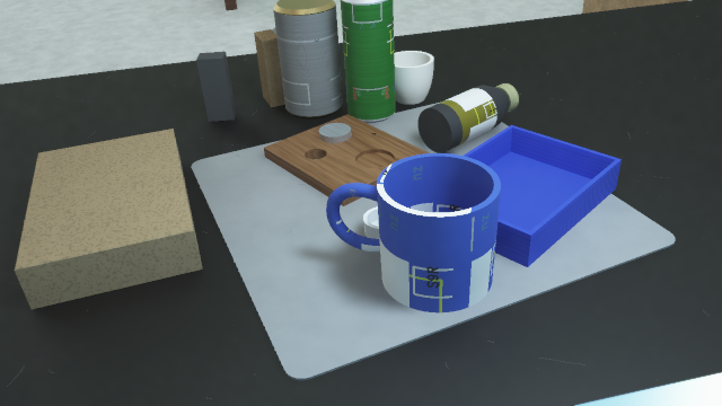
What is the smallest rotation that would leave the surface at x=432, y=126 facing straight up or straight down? around 90°
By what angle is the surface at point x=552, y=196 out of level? around 0°
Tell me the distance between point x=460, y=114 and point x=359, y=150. around 103 millimetres
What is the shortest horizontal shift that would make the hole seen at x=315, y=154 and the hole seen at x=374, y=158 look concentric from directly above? around 58 millimetres
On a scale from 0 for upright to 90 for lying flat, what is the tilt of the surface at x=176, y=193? around 90°
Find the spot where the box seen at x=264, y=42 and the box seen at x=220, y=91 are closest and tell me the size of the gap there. around 40 millimetres
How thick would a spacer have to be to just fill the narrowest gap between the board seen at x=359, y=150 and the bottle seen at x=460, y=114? around 19 millimetres
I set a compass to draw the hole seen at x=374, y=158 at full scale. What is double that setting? around 37 millimetres
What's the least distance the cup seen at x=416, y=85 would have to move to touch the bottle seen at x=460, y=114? around 65 millimetres
